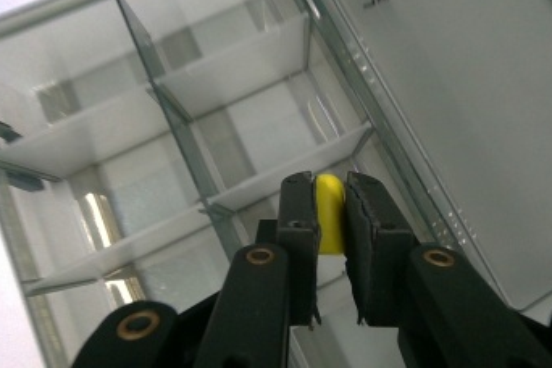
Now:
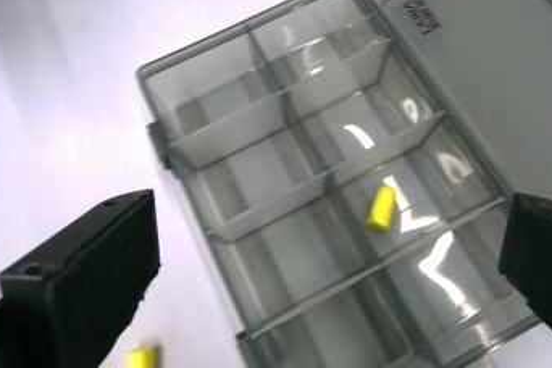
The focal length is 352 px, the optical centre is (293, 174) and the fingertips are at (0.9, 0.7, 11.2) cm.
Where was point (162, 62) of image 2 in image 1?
out of view
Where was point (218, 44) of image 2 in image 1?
[72, 10]
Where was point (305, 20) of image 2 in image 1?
out of view
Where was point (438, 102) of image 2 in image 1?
[367, 108]
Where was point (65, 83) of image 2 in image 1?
out of view
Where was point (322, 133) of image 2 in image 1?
[227, 135]
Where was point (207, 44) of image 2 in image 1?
[55, 8]
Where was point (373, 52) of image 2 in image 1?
[285, 32]
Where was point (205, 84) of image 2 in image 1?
[82, 61]
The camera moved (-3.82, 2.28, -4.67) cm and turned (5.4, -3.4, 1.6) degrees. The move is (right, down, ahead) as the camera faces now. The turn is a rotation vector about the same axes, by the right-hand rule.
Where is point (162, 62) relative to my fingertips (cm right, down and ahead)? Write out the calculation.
Same point in image 1: out of view, so can't triangulate
Depth: about 18.7 cm
Right of the camera = (x - centre x) * depth / focal length = (162 - 293) * 18.7 / 352 = -7.0 cm
Down from the camera = (y - centre y) * depth / focal length = (62 - 174) * 18.7 / 352 = -6.0 cm
Offset = (right, down, depth) - fingertips = (-7.0, -6.0, 18.7) - (0.9, 0.7, 11.2) = (-7.9, -6.7, 7.5) cm
Between the fingers? no
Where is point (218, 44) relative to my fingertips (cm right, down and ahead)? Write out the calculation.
Same point in image 1: (72, 10)
Lens distortion: small
With the camera's turn undone = (72, 10) rotated by (-5.4, 3.4, -1.6) degrees = (104, 59)
Shift in x = 104 - 218 = -114 px
Pixels from centre = 104 - 293 = -189 px
Depth = (focal length * move right - pixels from centre * move ahead) / shift = (352 * (-3.82) - (-189) * (-4.67)) / (-114) = (-1344.64 - 882.63) / (-114) = -2227.27 / (-114) = 19.5 cm
Right of the camera = (x - centre x) * depth / focal length = (218 - 293) * 19.5 / 352 = -4.2 cm
Down from the camera = (y - centre y) * depth / focal length = (44 - 174) * 19.5 / 352 = -7.2 cm
Offset = (right, down, depth) - fingertips = (-4.2, -7.2, 19.5) - (0.9, 0.7, 11.2) = (-5.1, -7.9, 8.3) cm
Between the fingers? no
